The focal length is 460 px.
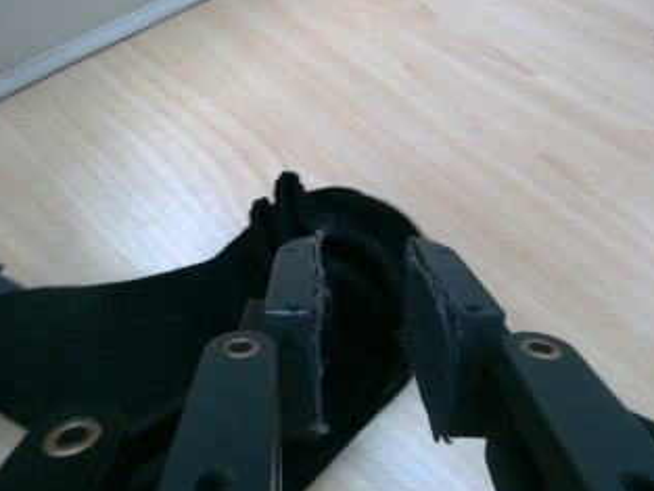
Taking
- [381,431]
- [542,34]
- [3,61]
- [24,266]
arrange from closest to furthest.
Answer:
[381,431] → [24,266] → [3,61] → [542,34]

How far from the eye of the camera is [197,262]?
0.595ft

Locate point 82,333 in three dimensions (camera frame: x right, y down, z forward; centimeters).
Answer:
(-7.3, 2.6, 13.5)

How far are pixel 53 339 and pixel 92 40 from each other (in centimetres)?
18.1

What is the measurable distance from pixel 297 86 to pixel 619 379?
19.8 cm

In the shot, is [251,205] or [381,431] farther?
[251,205]

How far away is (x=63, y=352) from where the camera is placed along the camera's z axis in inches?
5.20

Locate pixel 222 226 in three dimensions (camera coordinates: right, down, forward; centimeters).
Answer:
(-4.5, -0.8, 19.3)

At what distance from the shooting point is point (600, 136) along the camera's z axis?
0.784ft

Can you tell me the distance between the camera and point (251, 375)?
0.061 meters

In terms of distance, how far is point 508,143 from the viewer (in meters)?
0.231

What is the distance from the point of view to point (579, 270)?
0.195 m

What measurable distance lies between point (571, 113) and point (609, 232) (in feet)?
0.252

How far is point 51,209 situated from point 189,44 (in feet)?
0.402

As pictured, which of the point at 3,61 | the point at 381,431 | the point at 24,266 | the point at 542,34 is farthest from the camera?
the point at 542,34

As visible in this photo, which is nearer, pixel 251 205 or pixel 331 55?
pixel 251 205

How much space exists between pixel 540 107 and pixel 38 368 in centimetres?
25.6

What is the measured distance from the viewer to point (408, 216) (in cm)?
20.3

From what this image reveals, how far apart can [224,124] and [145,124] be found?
0.038 m

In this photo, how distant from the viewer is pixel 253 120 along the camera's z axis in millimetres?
227

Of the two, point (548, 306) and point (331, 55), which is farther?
point (331, 55)

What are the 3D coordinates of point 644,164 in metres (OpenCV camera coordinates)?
(0.162, -0.042, 0.231)

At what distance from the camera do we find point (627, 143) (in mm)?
238
